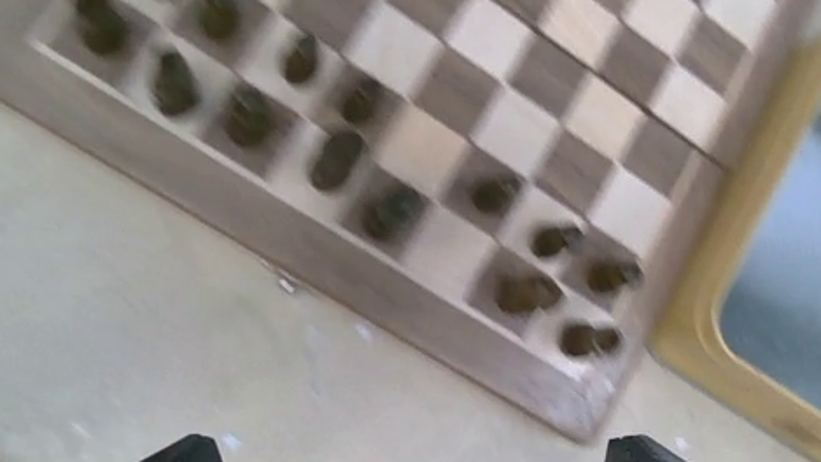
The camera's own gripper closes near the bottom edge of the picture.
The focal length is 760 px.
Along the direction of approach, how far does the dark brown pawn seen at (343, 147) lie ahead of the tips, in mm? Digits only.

170

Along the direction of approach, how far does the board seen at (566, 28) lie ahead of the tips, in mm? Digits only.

235

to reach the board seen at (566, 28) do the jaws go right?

yes

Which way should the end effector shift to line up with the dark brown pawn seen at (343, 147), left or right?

left

